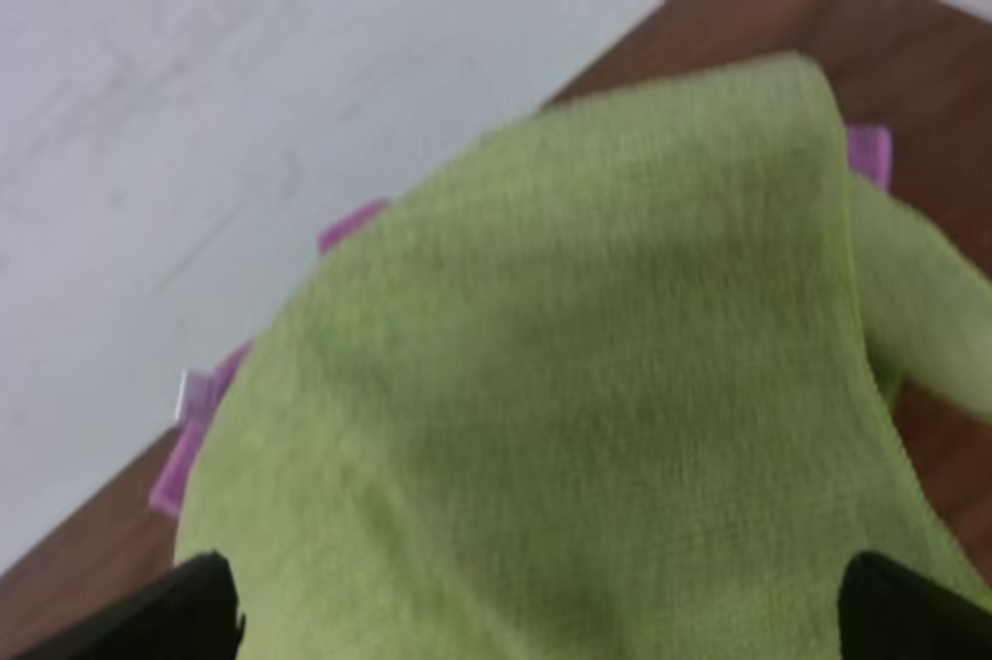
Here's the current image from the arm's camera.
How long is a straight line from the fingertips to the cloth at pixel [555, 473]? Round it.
About 0.07 m from the cloth at pixel [555, 473].
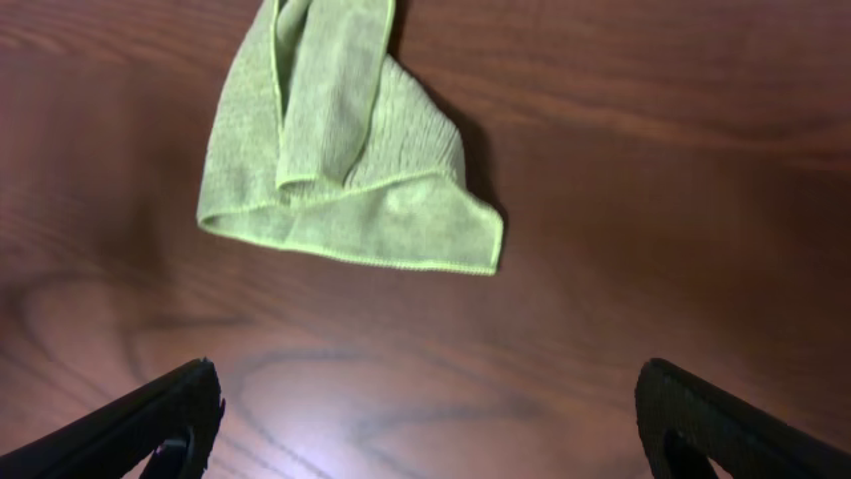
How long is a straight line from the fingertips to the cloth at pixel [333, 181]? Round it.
About 0.21 m from the cloth at pixel [333, 181].
